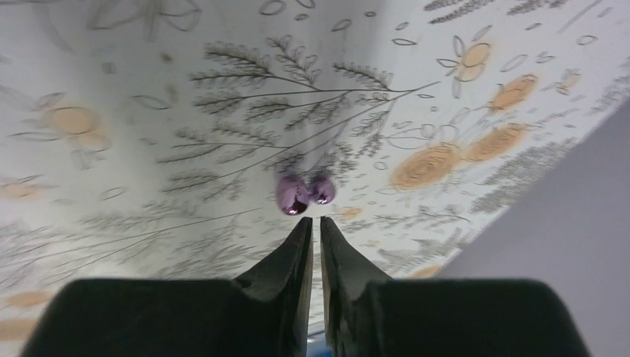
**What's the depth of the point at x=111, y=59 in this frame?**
About 85 millimetres.

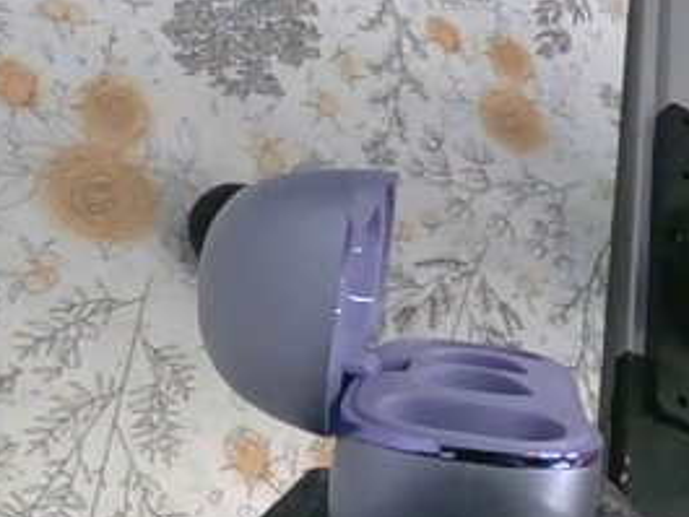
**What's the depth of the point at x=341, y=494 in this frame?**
About 108 millimetres.

